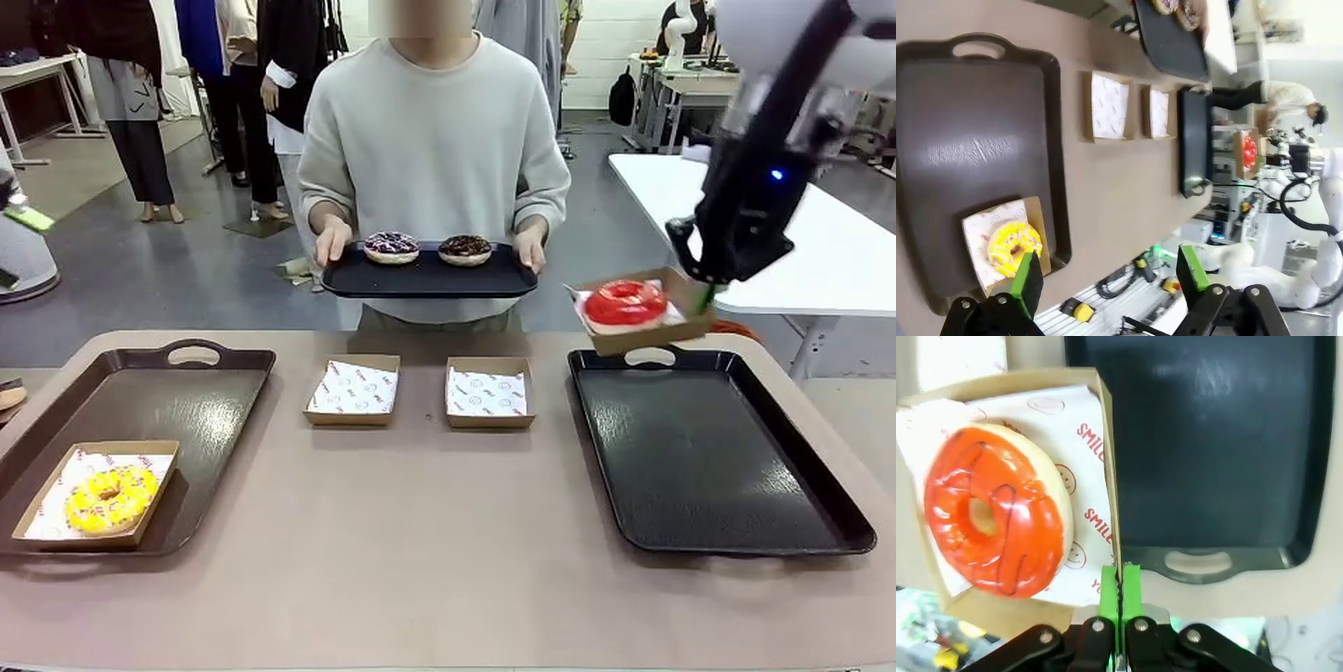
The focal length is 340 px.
Looking at the cardboard box at pixel 1016,621 and point 1201,446, the camera sits closer to the cardboard box at pixel 1016,621.
Depth-wise, of point 1243,404 and point 1322,637, the nearer is point 1243,404.
Depth-wise, of point 1077,635 and point 905,376, the nearer is point 1077,635.
The camera's distance to point 1243,446 comes out to 13.8 in.
Between point 1201,446 and the cardboard box at pixel 1016,621, the distance is 10.4 in.
Point 1094,363 lies at roughly 13.2 in from the camera.
The actual distance between point 1243,404 and point 905,376 is close to 16.9 in.
